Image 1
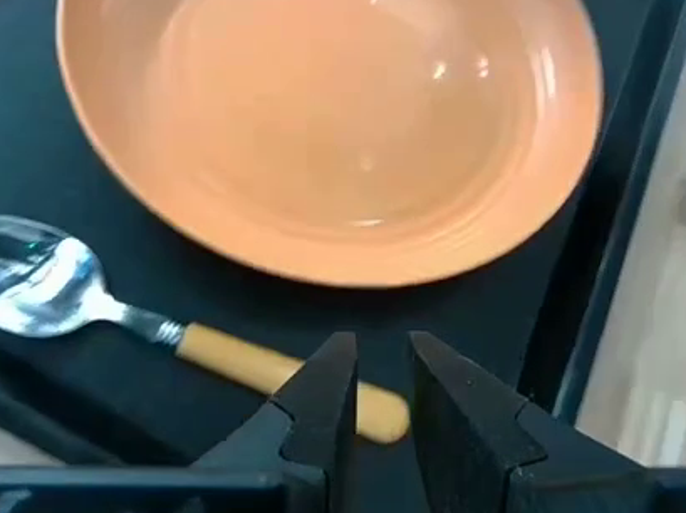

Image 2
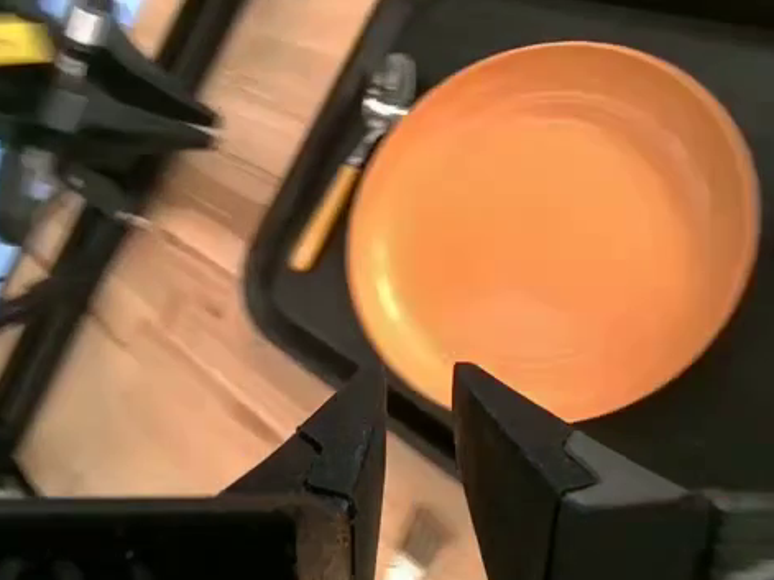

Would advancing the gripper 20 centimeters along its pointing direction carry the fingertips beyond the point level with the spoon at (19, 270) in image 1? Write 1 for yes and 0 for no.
1
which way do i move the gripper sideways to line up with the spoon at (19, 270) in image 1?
left
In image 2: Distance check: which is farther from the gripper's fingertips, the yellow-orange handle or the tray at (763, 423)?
the yellow-orange handle
